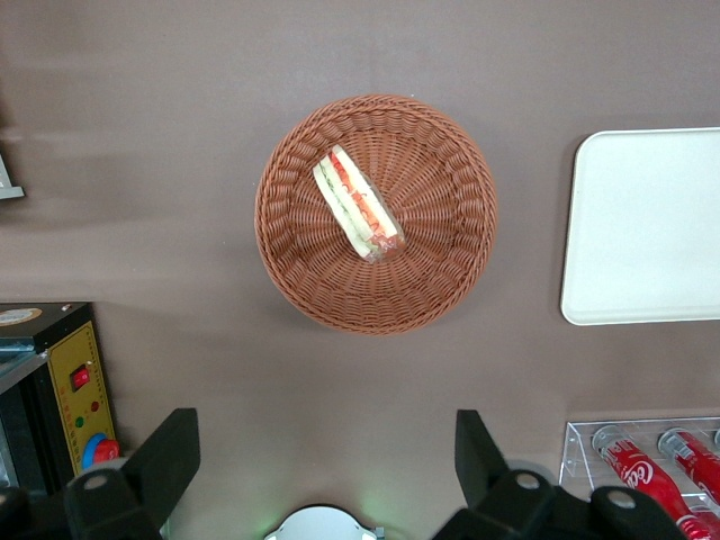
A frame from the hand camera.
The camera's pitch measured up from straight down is 16°.
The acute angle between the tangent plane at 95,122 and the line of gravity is 90°.
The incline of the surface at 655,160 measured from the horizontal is 0°.
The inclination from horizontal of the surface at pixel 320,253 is 1°.
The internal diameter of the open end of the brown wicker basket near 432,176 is 27.4 centimeters.
